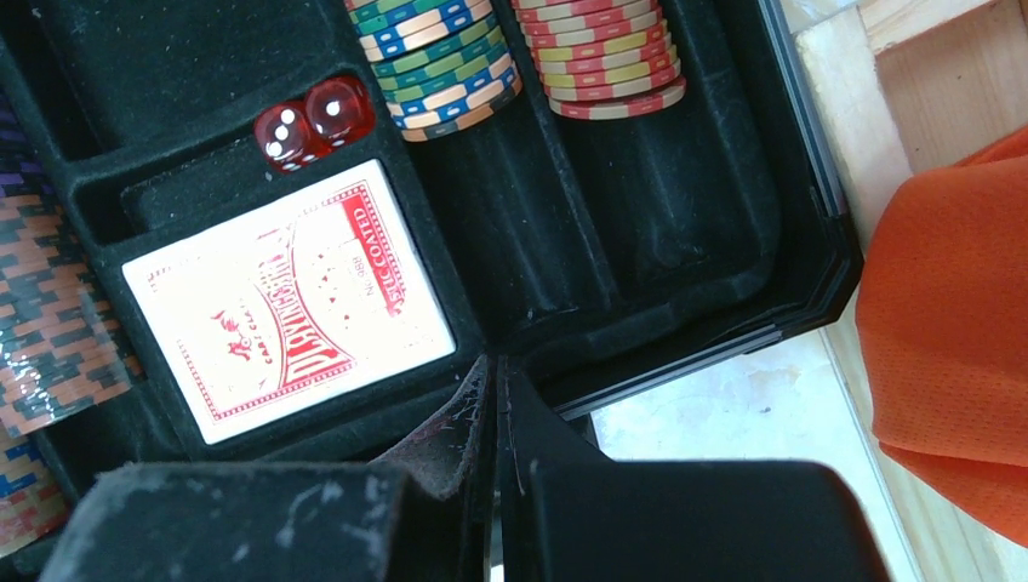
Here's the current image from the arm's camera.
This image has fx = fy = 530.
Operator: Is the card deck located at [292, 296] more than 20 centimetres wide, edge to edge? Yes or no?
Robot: No.
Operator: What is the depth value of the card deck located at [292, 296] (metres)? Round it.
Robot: About 0.16 metres.
